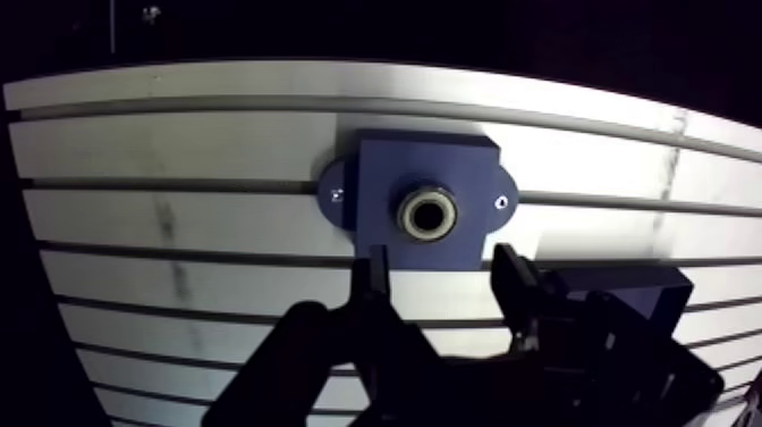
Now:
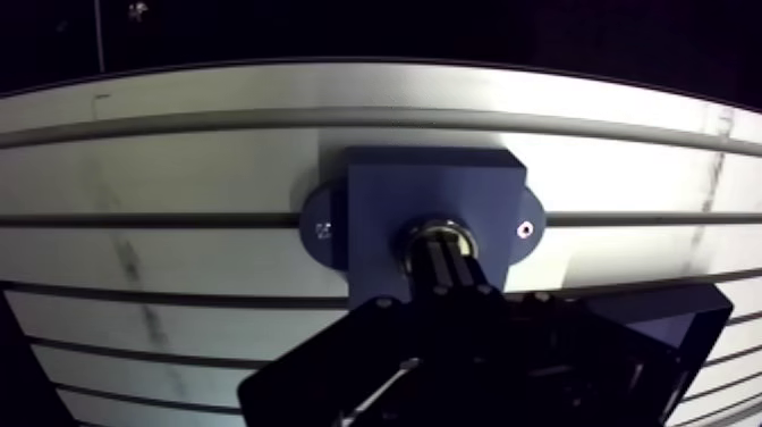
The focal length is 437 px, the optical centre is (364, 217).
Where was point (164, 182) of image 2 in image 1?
[205, 152]
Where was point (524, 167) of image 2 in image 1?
[498, 148]
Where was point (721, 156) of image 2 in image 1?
[677, 151]
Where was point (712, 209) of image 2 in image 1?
[670, 198]
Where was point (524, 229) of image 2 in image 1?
[500, 202]
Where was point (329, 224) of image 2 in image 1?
[341, 190]
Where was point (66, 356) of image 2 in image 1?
[91, 314]
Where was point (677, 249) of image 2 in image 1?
[640, 232]
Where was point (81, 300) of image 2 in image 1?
[114, 258]
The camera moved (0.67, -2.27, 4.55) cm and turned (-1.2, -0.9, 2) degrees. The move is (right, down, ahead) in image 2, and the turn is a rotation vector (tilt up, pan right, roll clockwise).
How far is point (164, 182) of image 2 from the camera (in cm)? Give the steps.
Same point in image 1: (205, 152)
Lens distortion: too large to triangulate
Depth ≈ 19.5 cm
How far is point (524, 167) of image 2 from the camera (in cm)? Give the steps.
Same point in image 1: (498, 148)
Lens distortion: too large to triangulate
Depth ≈ 17.3 cm
